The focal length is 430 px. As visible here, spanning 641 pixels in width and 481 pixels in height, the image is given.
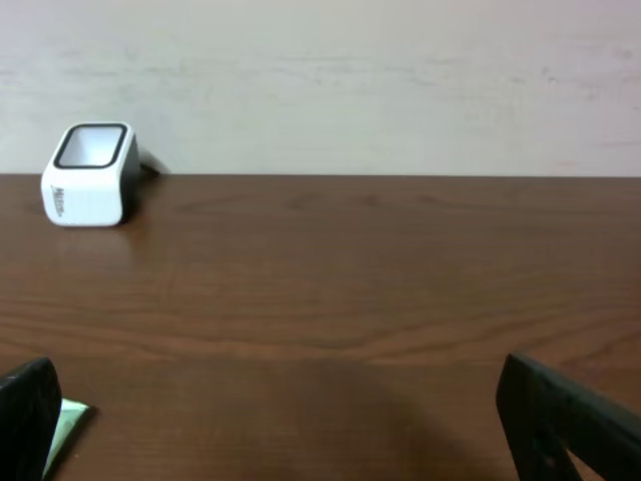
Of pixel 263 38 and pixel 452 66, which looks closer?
pixel 263 38

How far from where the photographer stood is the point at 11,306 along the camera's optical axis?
0.348m

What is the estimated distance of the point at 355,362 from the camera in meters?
0.322

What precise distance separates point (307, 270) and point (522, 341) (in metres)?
0.188

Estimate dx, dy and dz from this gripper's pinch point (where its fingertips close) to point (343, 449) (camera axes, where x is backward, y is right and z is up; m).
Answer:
(-0.168, 0.024, -0.091)

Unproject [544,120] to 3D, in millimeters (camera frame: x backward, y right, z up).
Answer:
(-605, 294, 159)

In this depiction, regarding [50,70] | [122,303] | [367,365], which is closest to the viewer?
[367,365]

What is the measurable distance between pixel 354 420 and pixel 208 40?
462 mm

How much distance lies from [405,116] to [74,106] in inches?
17.44

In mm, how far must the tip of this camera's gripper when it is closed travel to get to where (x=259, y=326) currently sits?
260

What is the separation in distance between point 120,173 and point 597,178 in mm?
633

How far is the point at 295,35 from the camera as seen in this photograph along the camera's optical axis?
1.726ft

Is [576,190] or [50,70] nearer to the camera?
[50,70]

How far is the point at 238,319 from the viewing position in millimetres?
353

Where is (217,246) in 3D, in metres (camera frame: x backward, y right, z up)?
(-0.447, -0.109, -0.006)

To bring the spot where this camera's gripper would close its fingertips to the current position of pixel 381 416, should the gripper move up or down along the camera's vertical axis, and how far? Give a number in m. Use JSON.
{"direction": "down", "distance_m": 0.079}

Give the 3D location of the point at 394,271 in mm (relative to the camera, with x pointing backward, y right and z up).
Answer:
(-426, 70, -30)

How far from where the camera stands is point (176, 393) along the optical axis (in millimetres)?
286

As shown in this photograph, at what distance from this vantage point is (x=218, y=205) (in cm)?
53.0

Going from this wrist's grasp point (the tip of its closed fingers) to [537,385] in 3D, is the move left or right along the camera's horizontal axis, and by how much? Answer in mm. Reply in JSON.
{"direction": "right", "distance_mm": 51}

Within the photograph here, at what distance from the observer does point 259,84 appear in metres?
0.552

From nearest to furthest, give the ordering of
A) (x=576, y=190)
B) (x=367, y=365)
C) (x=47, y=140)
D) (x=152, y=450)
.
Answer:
(x=152, y=450) → (x=367, y=365) → (x=47, y=140) → (x=576, y=190)

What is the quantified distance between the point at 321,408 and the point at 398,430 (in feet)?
0.163

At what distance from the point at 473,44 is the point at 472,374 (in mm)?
414

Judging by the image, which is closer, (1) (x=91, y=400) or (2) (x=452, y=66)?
(1) (x=91, y=400)

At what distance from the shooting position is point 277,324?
1.159 feet

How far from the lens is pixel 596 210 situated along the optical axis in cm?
55.9
